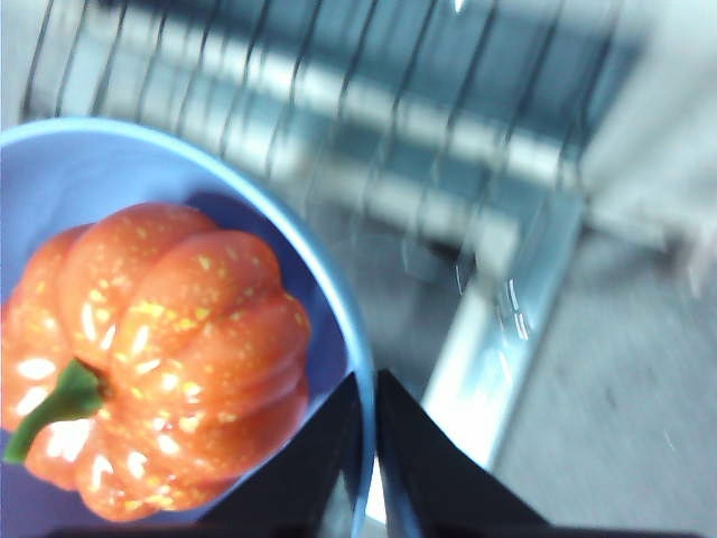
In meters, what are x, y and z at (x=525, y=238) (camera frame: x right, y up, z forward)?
(0.081, 0.015, 0.258)

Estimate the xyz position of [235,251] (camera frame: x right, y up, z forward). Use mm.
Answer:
(-31, 4, 120)

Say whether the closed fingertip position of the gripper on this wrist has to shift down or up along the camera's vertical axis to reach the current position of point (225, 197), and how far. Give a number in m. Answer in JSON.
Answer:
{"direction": "up", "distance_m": 0.048}

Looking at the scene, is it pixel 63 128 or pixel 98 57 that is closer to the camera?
pixel 63 128

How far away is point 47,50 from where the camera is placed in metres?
0.34

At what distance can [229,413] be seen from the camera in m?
0.11

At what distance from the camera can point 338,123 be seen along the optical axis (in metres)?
0.28

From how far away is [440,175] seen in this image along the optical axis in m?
0.27

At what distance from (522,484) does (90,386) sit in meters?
0.22

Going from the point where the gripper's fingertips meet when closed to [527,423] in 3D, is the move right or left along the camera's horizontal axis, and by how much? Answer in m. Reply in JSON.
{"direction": "right", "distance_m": 0.080}

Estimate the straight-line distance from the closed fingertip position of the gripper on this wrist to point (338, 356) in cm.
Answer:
2.3

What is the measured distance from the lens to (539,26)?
253 mm

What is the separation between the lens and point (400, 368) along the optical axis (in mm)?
275

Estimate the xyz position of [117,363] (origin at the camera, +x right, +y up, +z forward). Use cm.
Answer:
(-5.4, -2.1, 11.0)

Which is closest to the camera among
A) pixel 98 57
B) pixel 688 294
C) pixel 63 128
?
pixel 63 128

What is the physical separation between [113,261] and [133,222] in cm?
1.1

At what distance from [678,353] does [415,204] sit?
146 millimetres

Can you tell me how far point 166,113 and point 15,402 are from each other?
235mm

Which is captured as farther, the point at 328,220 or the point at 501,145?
the point at 328,220

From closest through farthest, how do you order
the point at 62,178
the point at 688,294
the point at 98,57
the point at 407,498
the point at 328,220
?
the point at 407,498, the point at 62,178, the point at 688,294, the point at 328,220, the point at 98,57

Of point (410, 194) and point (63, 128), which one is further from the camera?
point (410, 194)

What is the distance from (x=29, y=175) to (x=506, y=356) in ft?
0.71

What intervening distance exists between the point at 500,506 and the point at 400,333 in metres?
0.21

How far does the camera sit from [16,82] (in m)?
0.35

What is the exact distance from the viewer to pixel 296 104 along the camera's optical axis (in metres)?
0.29

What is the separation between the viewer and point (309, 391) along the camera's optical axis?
0.481ft

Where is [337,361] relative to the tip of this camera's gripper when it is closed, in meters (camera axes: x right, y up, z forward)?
(-0.009, 0.003, 0.020)
